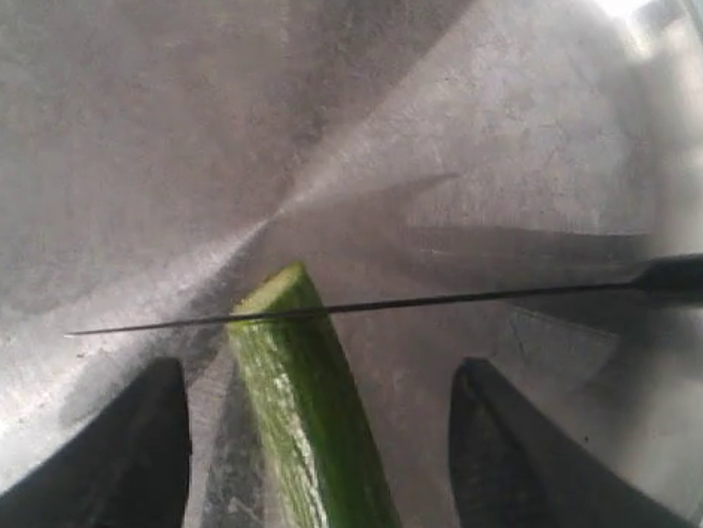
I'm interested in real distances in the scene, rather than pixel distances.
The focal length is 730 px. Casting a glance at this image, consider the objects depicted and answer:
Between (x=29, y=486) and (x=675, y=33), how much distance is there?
196 millimetres

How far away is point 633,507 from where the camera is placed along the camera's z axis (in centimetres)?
8.0

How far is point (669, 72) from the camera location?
0.202 metres

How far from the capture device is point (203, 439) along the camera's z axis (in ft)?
0.545

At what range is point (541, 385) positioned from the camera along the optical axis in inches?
7.31

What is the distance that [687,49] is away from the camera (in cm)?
20.5

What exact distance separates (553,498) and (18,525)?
2.13 inches

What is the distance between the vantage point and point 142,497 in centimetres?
9.2

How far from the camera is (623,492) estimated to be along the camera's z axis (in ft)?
0.273

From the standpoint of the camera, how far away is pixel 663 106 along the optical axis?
0.200 m

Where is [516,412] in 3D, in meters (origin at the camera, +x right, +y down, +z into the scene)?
(0.021, 0.019, 0.100)

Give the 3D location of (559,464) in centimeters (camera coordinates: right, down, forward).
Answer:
(2.4, 2.3, 8.8)

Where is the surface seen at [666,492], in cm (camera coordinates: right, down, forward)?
(7.6, 5.5, 18.8)

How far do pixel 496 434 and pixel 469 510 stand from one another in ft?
0.065

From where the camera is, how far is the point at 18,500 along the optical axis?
77 mm
